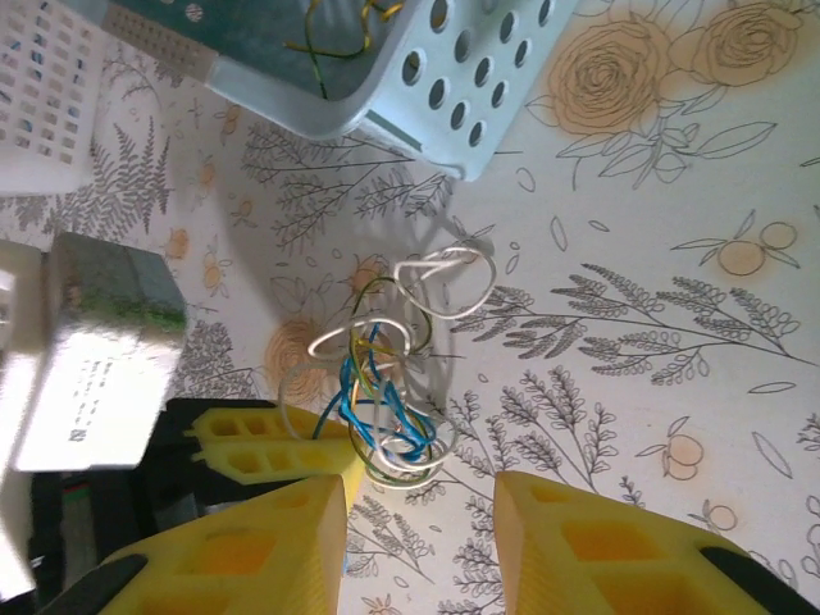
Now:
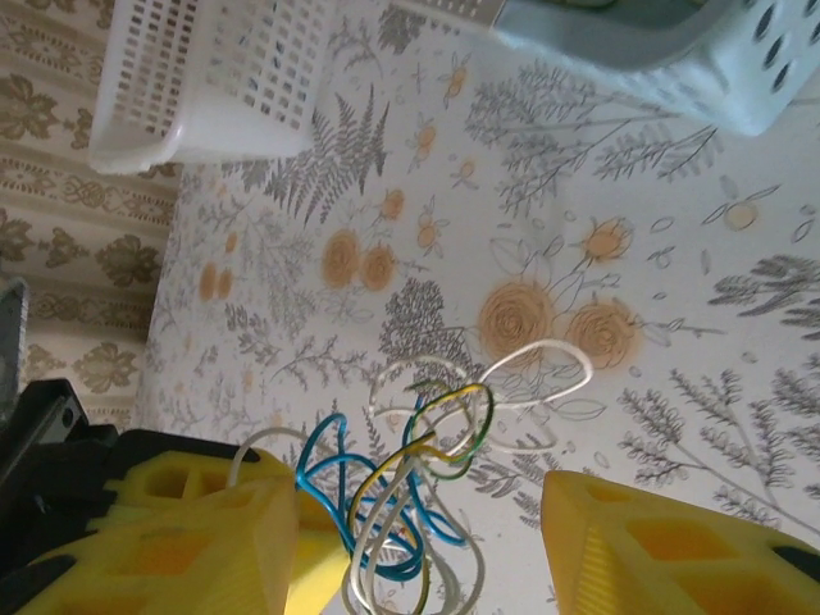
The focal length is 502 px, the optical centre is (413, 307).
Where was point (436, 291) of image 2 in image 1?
[224, 333]
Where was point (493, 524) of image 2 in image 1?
hidden
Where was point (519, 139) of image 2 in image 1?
[290, 178]
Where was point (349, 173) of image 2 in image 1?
[133, 211]
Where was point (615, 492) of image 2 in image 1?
on the gripper
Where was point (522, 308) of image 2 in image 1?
[301, 345]
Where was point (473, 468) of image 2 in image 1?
hidden
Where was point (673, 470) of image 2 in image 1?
[434, 488]
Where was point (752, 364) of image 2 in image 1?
[485, 384]
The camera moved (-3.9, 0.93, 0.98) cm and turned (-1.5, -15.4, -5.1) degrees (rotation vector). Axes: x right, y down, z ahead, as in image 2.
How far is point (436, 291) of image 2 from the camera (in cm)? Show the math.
Same point in image 1: (224, 333)
Lens distortion: small
Without the rotation = (224, 333) rotated by (1.5, 15.4, 5.1) degrees = (366, 309)
Shift in x = 366 − 436 = -70 px
Pixels from centre = 366 − 413 = -47 px
Depth = (focal length × move right − pixels from centre × move ahead) ÷ shift = (502 × (-3.9) − (-47) × 0.98) ÷ (-70) = (-1957.8 − (-46.06)) ÷ (-70) = -1911.74 ÷ (-70) = 27.3 cm
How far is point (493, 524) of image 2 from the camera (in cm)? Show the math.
Same point in image 1: hidden, so can't triangulate
Depth by eye ≈ 22.4 cm
